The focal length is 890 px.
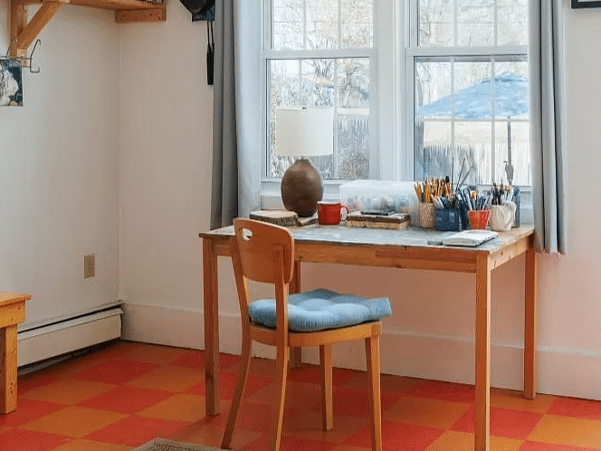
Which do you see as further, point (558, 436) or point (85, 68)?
point (85, 68)

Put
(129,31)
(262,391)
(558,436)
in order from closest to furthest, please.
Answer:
1. (558,436)
2. (262,391)
3. (129,31)

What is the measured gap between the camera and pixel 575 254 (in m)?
3.70

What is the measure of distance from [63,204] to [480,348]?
7.74 ft

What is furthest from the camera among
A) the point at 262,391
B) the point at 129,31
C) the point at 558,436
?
the point at 129,31

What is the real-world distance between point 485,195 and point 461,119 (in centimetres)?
47

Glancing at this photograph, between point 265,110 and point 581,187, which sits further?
point 265,110

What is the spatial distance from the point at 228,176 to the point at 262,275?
1307 millimetres

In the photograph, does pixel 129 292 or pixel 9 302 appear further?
pixel 129 292

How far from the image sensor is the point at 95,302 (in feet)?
15.7

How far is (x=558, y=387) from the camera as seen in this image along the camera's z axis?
12.4 ft

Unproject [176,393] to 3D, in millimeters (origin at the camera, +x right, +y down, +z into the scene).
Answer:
(-528, 726, 4016)

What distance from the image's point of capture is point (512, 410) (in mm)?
3603

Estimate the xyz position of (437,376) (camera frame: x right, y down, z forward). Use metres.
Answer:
(0.63, 0.69, 4.08)

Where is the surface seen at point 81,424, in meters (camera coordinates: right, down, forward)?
(-0.83, 0.77, 3.65)

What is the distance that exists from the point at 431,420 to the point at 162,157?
6.76ft

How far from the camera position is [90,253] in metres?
4.73

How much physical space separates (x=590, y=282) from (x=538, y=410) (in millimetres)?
585

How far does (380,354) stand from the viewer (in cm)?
424

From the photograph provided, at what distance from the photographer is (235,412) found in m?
3.22

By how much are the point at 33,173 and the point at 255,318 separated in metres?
1.76

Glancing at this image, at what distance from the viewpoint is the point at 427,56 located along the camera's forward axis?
403cm

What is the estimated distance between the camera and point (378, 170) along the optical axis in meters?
4.12
